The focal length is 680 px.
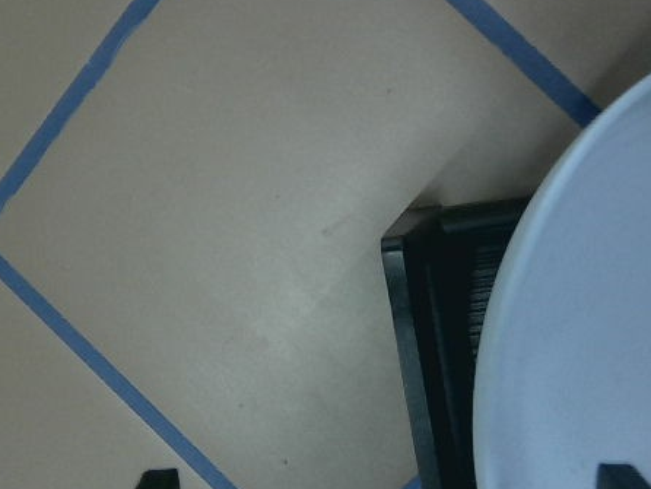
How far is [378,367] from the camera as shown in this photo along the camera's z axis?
29.8 cm

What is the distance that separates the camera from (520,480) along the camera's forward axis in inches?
7.91

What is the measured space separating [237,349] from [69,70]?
147 millimetres

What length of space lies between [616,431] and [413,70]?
0.501 ft

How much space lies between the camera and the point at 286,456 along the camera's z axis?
31.6 centimetres

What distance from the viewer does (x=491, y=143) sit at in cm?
27.0

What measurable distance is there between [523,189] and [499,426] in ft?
0.370

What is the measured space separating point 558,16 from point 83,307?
0.245m

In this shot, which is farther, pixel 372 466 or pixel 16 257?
pixel 16 257

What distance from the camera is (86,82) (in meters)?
0.304

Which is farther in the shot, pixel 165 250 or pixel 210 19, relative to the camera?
pixel 165 250

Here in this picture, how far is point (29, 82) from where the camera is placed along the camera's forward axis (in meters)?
0.310

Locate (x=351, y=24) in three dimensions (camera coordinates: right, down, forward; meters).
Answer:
(0.010, -0.090, 0.274)

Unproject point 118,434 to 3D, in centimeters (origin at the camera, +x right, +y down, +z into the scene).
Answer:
(-10.1, 9.3, 33.4)

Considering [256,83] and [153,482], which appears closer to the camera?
[153,482]

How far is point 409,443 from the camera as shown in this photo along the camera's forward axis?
0.990 feet

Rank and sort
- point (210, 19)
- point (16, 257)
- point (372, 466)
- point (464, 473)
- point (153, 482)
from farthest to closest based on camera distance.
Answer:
point (16, 257) > point (372, 466) > point (210, 19) > point (464, 473) > point (153, 482)

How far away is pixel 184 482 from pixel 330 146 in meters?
0.178

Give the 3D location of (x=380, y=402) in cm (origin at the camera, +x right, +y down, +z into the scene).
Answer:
(2.4, 7.0, 30.1)

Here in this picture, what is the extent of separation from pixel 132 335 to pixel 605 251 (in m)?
0.216

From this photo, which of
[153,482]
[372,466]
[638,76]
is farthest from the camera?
[372,466]

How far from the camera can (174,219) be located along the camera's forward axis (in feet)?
1.007

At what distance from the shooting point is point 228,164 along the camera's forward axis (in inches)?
11.68
